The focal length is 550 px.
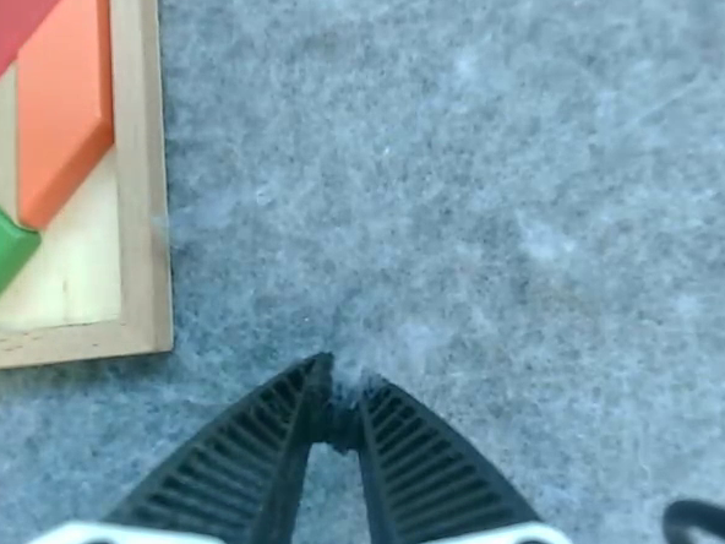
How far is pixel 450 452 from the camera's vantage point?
0.317 feet

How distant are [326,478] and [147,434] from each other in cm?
4.8

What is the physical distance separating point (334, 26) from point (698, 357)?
121 mm

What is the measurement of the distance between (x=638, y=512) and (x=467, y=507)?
6.2 cm

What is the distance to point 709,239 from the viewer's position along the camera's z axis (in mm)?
125

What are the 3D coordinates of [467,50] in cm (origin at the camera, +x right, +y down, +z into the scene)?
(2.7, -5.6, 14.0)

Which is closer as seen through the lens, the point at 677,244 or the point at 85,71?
the point at 677,244

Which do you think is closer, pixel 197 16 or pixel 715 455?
pixel 715 455

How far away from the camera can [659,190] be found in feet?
0.420

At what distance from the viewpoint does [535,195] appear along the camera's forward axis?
0.436 ft

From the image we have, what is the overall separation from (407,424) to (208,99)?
0.336 ft

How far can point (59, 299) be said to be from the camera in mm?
152

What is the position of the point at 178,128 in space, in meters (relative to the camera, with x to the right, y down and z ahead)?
(-0.051, -0.040, 0.153)

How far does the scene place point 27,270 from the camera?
15.4 centimetres

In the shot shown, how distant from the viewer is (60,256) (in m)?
0.153

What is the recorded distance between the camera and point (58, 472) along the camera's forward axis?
5.85 inches

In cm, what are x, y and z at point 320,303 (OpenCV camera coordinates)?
(-1.1, 0.8, 14.0)

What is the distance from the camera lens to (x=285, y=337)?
0.462ft

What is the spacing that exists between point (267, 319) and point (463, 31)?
8.9cm

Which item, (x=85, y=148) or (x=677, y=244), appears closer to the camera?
(x=677, y=244)

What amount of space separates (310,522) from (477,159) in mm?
98
